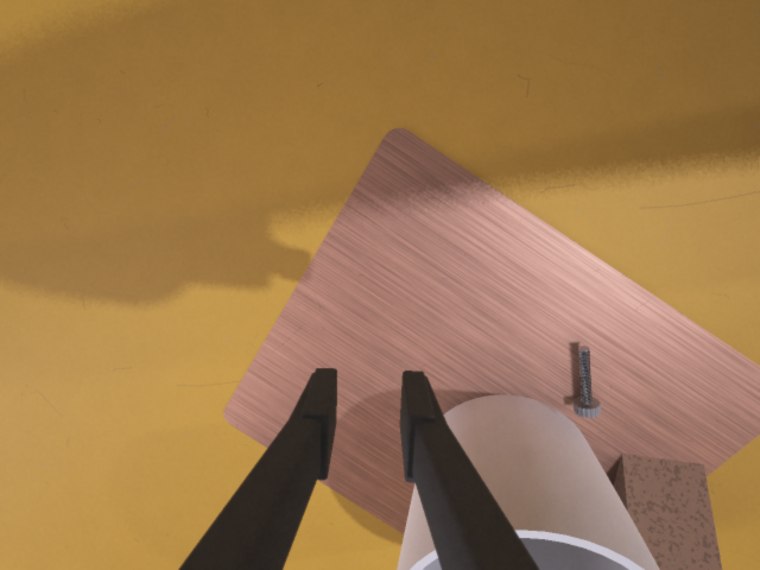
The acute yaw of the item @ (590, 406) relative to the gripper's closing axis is 77 deg.
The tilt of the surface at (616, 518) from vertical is 4 deg.
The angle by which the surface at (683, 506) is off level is 45 deg.
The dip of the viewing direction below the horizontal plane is 70 deg.
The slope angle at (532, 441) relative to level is 86 deg.
